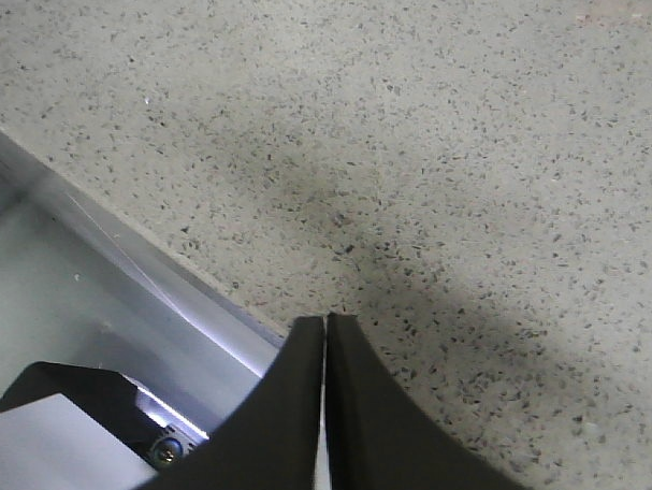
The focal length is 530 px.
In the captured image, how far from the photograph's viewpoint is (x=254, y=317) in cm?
19.5

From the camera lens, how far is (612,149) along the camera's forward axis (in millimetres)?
228

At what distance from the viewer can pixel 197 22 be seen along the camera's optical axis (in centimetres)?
25.1

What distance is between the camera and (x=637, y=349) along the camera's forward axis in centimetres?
19.5

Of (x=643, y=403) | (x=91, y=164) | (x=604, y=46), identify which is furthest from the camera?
(x=604, y=46)

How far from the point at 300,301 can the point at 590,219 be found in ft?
0.398

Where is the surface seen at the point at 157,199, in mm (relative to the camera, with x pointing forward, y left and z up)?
(215, 69, 19)

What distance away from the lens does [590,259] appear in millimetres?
208

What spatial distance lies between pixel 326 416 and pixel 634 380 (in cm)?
14.0

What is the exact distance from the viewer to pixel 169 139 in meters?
0.227

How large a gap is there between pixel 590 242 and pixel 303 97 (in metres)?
0.134

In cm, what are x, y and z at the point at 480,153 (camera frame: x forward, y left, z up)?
(22.6, -6.6, 3.9)

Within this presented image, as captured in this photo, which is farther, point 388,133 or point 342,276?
point 388,133

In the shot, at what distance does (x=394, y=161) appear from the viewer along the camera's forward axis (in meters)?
0.224

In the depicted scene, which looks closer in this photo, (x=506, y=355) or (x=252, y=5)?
(x=506, y=355)

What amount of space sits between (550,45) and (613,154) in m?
0.062

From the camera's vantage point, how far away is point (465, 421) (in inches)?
7.31

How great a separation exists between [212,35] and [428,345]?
6.76 inches

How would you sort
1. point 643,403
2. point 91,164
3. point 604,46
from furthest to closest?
point 604,46, point 91,164, point 643,403

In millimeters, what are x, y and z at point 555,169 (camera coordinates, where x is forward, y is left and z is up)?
(224, -97, 32)

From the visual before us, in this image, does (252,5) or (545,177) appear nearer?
(545,177)

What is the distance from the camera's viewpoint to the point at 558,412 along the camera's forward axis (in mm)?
187
